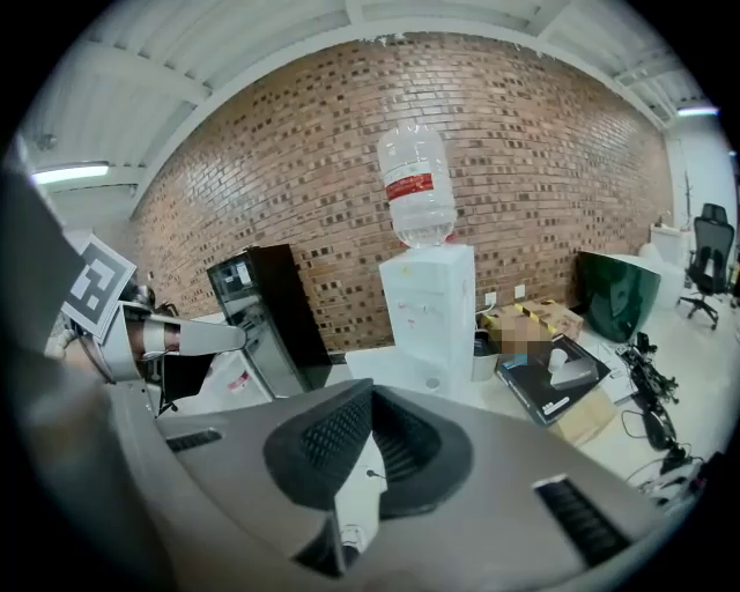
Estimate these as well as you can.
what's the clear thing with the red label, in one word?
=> bottle
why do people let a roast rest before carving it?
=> resting lets the juices settle back into the meat so it stays moist.
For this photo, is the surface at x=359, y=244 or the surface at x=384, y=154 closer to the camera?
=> The surface at x=384, y=154 is nearer.
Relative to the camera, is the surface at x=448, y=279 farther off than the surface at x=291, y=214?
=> No
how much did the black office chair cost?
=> can't tell from the photo
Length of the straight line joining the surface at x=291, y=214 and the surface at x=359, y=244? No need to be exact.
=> My estimate is 48 cm.
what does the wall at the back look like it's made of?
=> it looks like it's made of brown bricks.
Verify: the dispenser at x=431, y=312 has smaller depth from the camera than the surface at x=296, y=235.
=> Yes
